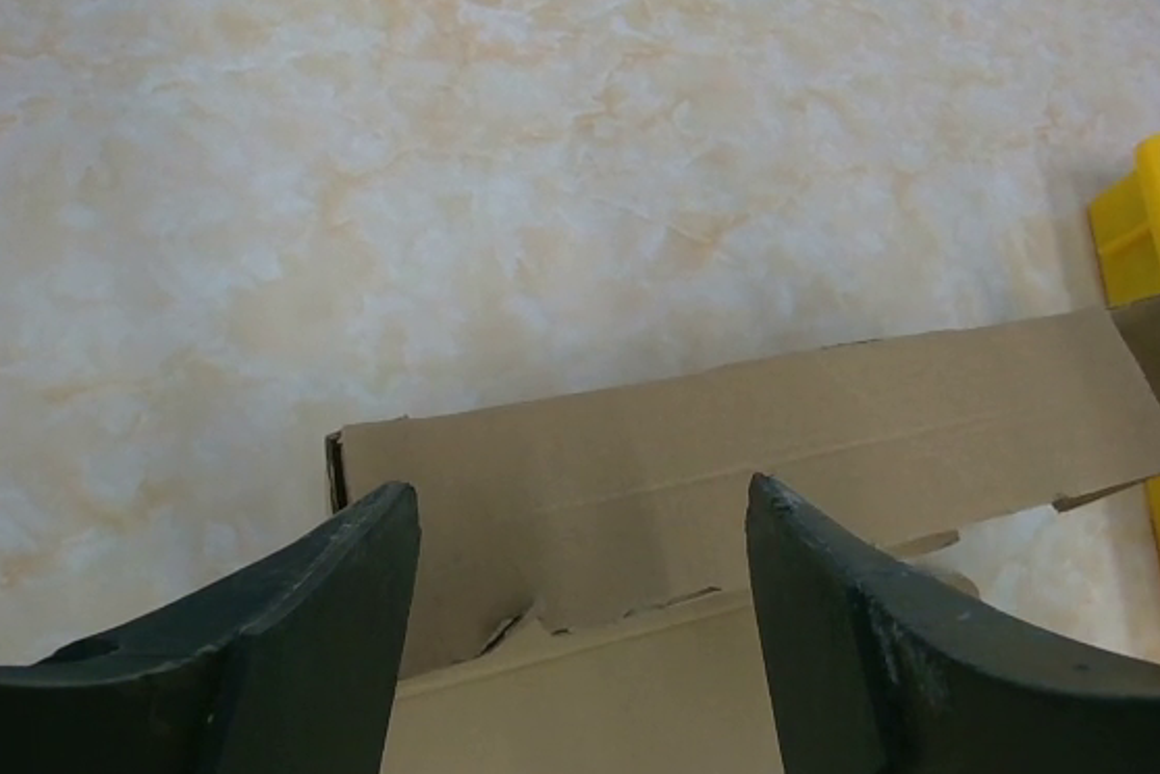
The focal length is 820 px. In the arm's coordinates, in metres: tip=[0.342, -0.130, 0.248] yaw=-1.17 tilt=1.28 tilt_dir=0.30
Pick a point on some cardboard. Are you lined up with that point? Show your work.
Cardboard: pixel (589, 508)
Where the gripper would land if lowered straight down: (524, 548)
Offset right in the picture ≈ 0.015 m
Offset up in the picture ≈ 0.011 m
Picture right, in the arm's axes = (cos(yaw), sin(yaw)) = (cos(-1.17), sin(-1.17)) = (0.390, -0.921)
Picture up, in the arm's axes = (-sin(yaw), cos(yaw)) = (0.921, 0.390)
Move = offset right × picture right + offset up × picture up = 0.015 × (0.390, -0.921) + 0.011 × (0.921, 0.390) = (0.016, -0.010) m
Goal = tip + move = (0.342, -0.130) + (0.016, -0.010) = (0.358, -0.140) m
Length of the move = √(0.016² + (-0.010)²) = 0.019 m
Lined up (within 0.02 m)? 0.019 < 0.02, so yes
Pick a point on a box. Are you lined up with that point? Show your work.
Box: pixel (585, 741)
Where the gripper would land if lowered straight down: (524, 548)
Offset right in the picture ≈ 0.070 m
Offset up in the picture ≈ -0.044 m
Picture right, in the arm's axes = (cos(yaw), sin(yaw)) = (cos(-1.17), sin(-1.17)) = (0.390, -0.921)
Picture up, in the arm's axes = (-sin(yaw), cos(yaw)) = (0.921, 0.390)
Move = offset right × picture right + offset up × picture up = 0.070 × (0.390, -0.921) + (-0.044) × (0.921, 0.390) = (-0.013, -0.082) m
Goal = tip + move = (0.342, -0.130) + (-0.013, -0.082) = (0.329, -0.212) m
Length of the move = √((-0.013)² + (-0.082)²) = 0.083 m
Lined up (within 0.02 m)? 0.083 ≥ 0.02, so no
